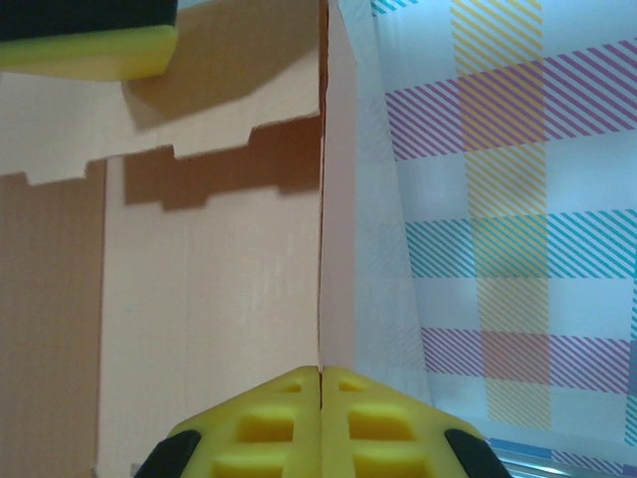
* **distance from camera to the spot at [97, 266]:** 0.151 m
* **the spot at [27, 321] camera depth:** 0.129 m
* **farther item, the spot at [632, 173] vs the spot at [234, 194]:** the spot at [632, 173]
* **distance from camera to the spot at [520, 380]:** 0.574 m
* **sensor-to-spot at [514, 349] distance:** 0.557 m
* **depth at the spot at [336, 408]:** 0.071 m
